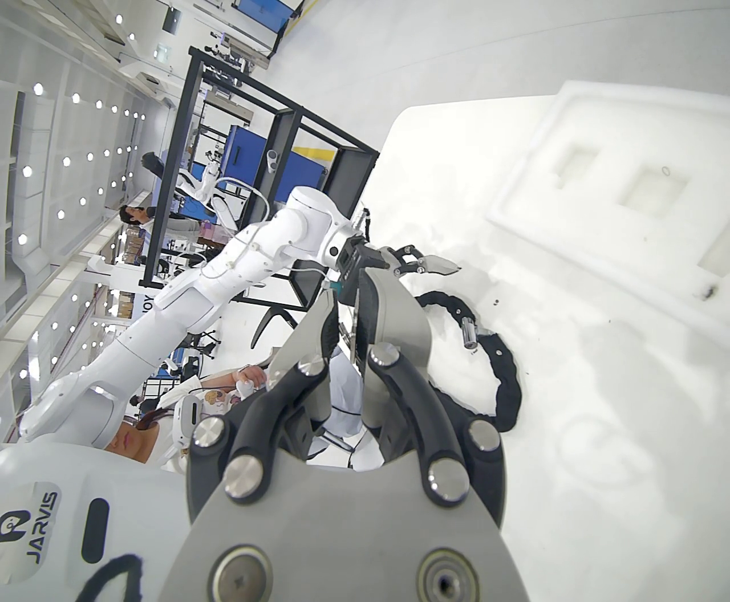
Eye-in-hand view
In this photo, of pixel [556, 450] and pixel [221, 29], the one closer to the camera is pixel [556, 450].
The vector from the lock seen at [468, 337] to pixel [251, 35] has a length of 640.4cm.
Along the optical axis, pixel [490, 17] is offset behind pixel [567, 171] by 92.7cm.
